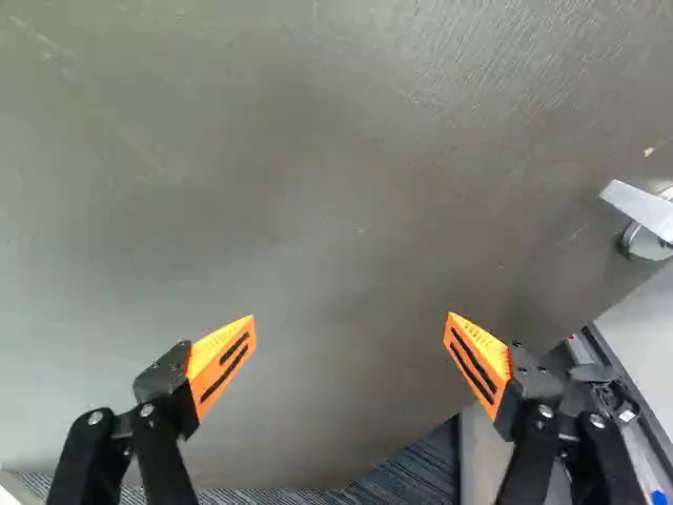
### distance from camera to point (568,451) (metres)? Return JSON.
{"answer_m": 0.101}

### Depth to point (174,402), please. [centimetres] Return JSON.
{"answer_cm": 10.6}

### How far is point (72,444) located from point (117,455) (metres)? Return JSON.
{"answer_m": 0.018}

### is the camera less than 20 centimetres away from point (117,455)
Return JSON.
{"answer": true}

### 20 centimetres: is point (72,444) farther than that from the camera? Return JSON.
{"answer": false}

